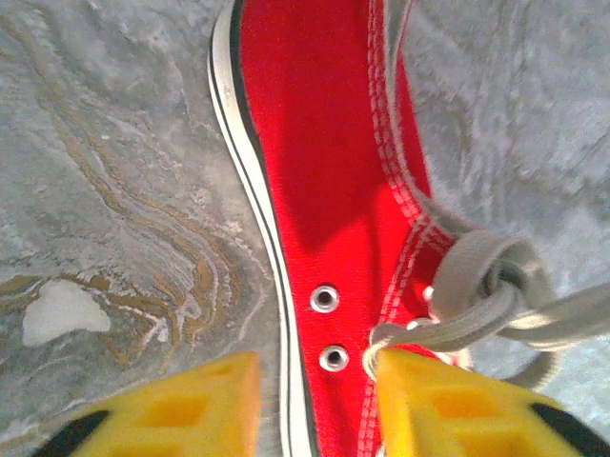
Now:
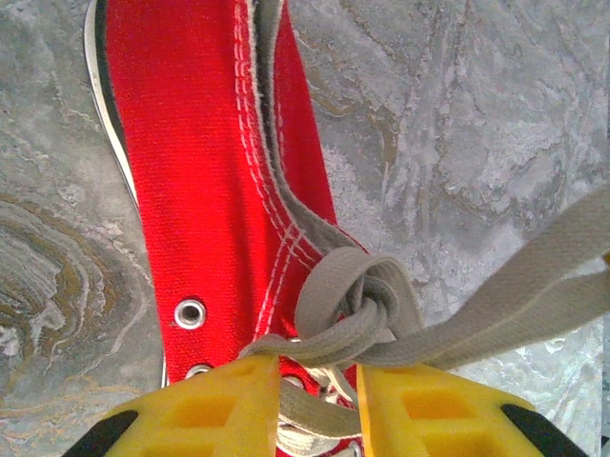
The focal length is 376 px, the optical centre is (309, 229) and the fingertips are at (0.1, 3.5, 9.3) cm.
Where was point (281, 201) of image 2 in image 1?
[411, 191]
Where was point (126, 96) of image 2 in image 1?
[263, 106]
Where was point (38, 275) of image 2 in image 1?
[179, 271]
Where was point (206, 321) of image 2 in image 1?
[339, 305]
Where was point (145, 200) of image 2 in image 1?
[281, 198]
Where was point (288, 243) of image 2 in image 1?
[418, 230]
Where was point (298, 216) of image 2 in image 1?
[426, 204]
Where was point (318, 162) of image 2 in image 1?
[418, 155]
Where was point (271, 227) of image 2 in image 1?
[401, 216]
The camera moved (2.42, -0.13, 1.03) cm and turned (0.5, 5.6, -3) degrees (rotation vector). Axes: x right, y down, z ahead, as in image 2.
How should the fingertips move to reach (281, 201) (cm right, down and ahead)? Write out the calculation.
Same point in image 1: (411, 191)
Lens distortion: small
With the camera's turn undone = (411, 191) rotated by (-0.5, -5.6, 3) degrees = (374, 199)
Disparity in x = 374 - 281 = 93 px
Pixels from centre = 374 - 309 = 65 px
Depth = (focal length · move right - pixels from centre · move ahead) / disparity = (376 · 2.42 - 65 · 1.03) / 93 = (909.92 - 66.95) / 93 = 842.97 / 93 = 9.1 cm
Right of the camera = (x - centre x) · depth / focal length = (281 - 309) · 9.1 / 376 = -0.7 cm
Down from the camera = (y - centre y) · depth / focal length = (201 - 229) · 9.1 / 376 = -0.7 cm
Offset = (right, down, depth) - fingertips = (-0.7, -0.7, 9.1) - (0.1, 3.5, 9.3) = (-0.8, -4.2, -0.2) cm
Is that point where the fingertips would close? no
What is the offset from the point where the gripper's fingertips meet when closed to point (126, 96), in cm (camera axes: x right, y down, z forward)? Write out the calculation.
Same point in image 1: (263, 106)
Lens distortion: small
With the camera's turn undone = (263, 106) rotated by (-0.5, -5.6, 3) degrees = (232, 104)
Disparity in x = 232 - 126 = 106 px
Pixels from centre = 232 - 309 = -77 px
Depth = (focal length · move right - pixels from centre · move ahead) / disparity = (376 · 2.42 - (-77) · 1.03) / 106 = (909.92 - (-79.31)) / 106 = 989.23 / 106 = 9.3 cm
Right of the camera = (x - centre x) · depth / focal length = (126 - 309) · 9.3 / 376 = -4.5 cm
Down from the camera = (y - centre y) · depth / focal length = (96 - 229) · 9.3 / 376 = -3.3 cm
Offset = (right, down, depth) - fingertips = (-4.5, -3.3, 9.3) - (0.1, 3.5, 9.3) = (-4.6, -6.8, 0.0) cm
Is that point where the fingertips would close? no
